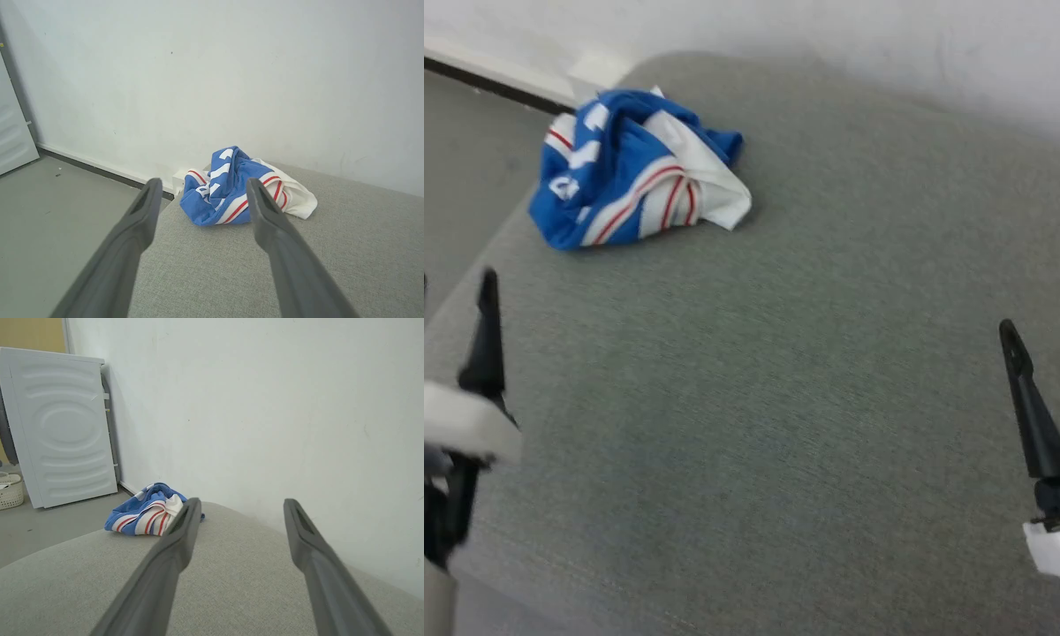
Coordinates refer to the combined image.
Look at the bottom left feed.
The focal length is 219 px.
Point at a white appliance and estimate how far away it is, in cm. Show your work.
Pixel: (62, 429)
Endpoints: (48, 352), (66, 503)
Size in pixels = sqrt((66 - 48)^2 + (503 - 352)^2) = 152 px
Physical size: about 91.2 cm
Depth = focal length * physical size / size in pixels = 219 * 91.2 / 152 = 131.4 cm
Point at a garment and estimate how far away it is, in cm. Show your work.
Pixel: (147, 511)
Endpoints: (128, 535), (165, 484)
Size in pixels = sqrt((165 - 128)^2 + (535 - 484)^2) = 63 px
Physical size: about 13.4 cm
Depth = focal length * physical size / size in pixels = 219 * 13.4 / 63 = 46.6 cm
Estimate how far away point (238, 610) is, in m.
0.272
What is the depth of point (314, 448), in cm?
51.7
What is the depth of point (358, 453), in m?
0.449
